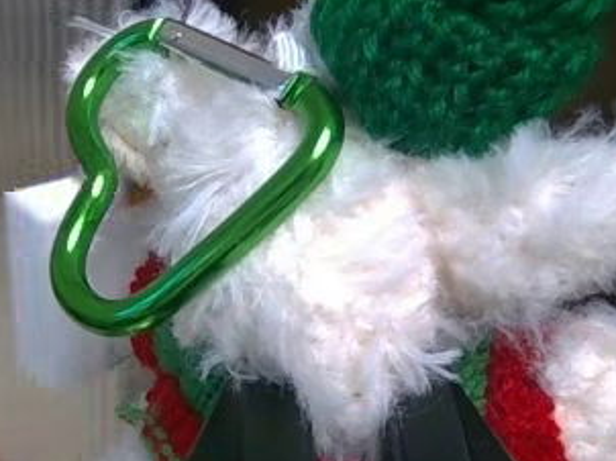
- the surface at (533, 372) z distance from camera: 98 millimeters
- distance camera to the surface at (427, 360): 87 millimeters
- the surface at (523, 272) distance from viewpoint: 91 millimeters
- measured distance the surface at (586, 253) to the surface at (258, 421): 41 millimeters
- the surface at (258, 421) observed depth: 79 millimeters
- the surface at (586, 253) depth value: 91 millimeters
- the surface at (470, 229) distance to camera: 90 millimeters
